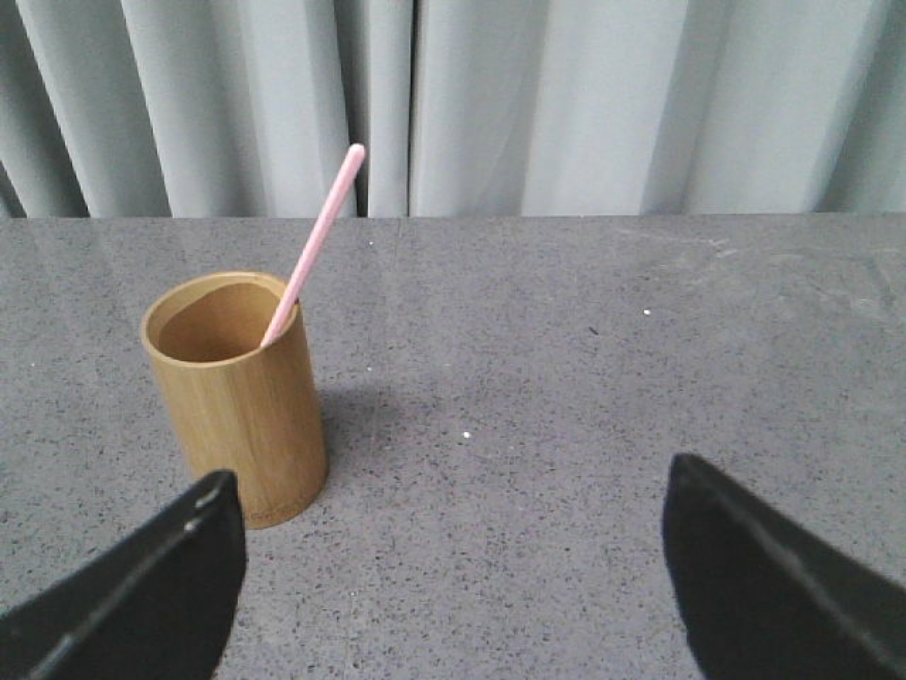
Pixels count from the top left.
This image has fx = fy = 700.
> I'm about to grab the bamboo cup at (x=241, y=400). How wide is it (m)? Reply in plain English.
Close to 0.075m.
